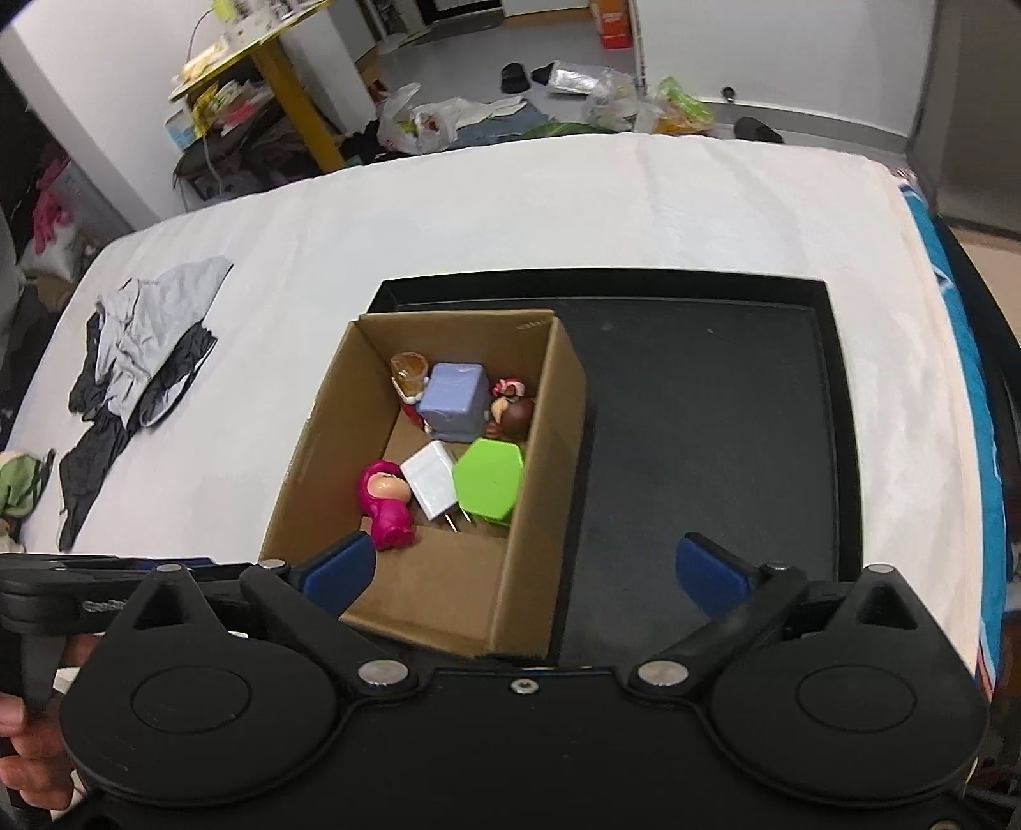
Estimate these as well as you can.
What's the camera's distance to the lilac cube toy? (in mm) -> It's 329 mm away.
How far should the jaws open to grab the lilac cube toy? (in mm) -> About 49 mm across.
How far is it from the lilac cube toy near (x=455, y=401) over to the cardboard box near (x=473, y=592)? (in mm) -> 131 mm or so.
